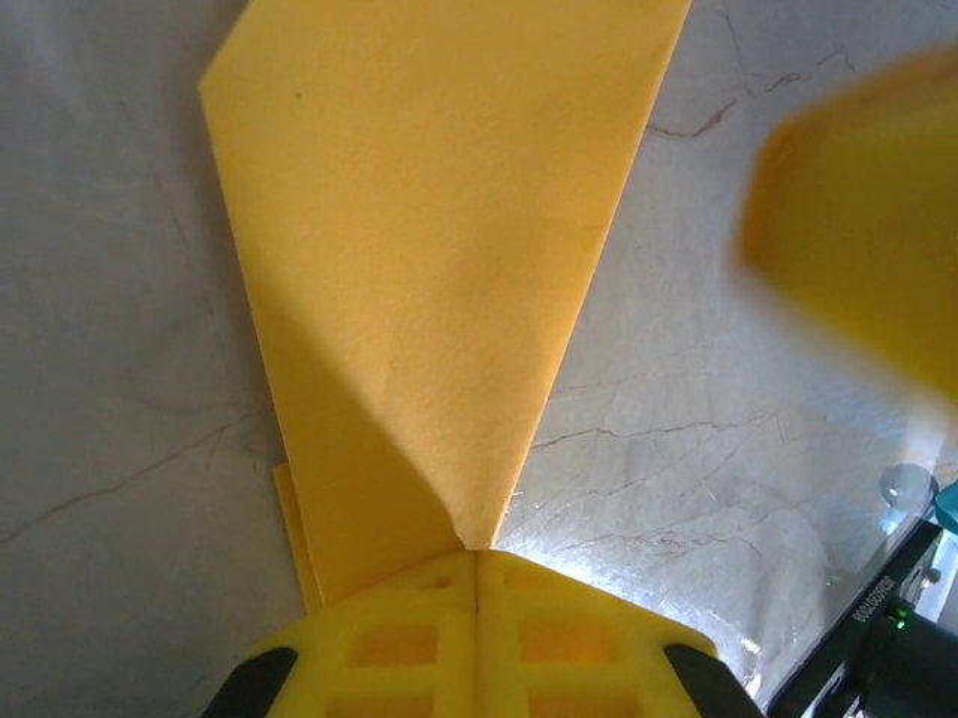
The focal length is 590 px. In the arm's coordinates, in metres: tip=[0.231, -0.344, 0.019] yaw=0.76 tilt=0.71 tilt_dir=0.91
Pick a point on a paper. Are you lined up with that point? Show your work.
Paper: pixel (433, 283)
Where the gripper would land if lowered straight down: (465, 574)
Error right in the picture ~ -0.008 m
Error up in the picture ~ 0.051 m
Picture right, in the arm's axes = (cos(yaw), sin(yaw)) = (cos(0.76), sin(0.76)) = (0.725, 0.689)
Picture up, in the arm's axes = (-sin(yaw), cos(yaw)) = (-0.689, 0.725)
Move = error right * picture right + error up * picture up = -0.008 * (0.725, 0.689) + 0.051 * (-0.689, 0.725) = (-0.041, 0.031) m
Target = tip + move = (0.231, -0.344) + (-0.041, 0.031) = (0.190, -0.313) m
Length of the move = sqrt((-0.041)**2 + 0.031**2) = 0.051 m
Lined up (within 0.02 m)? 0.051 >= 0.02, so no
